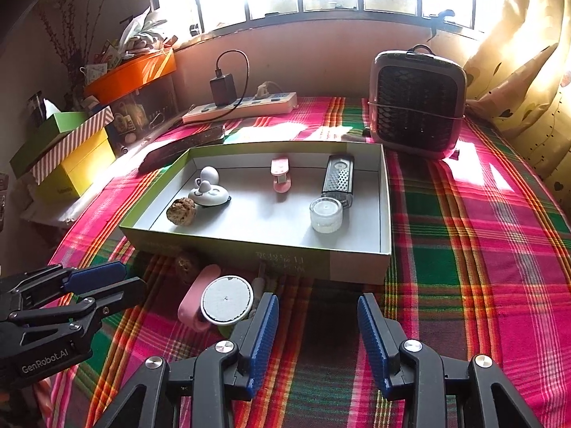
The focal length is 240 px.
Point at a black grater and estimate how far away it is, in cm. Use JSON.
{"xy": [338, 180], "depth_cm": 21.6}
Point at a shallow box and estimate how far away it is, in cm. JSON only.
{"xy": [265, 225], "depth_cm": 21.6}
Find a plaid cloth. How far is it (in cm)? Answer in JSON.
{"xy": [490, 272], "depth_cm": 16.6}
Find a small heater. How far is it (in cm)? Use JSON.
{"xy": [417, 91], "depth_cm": 22.2}
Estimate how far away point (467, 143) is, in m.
0.33
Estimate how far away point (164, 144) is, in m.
0.40
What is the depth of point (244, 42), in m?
0.45
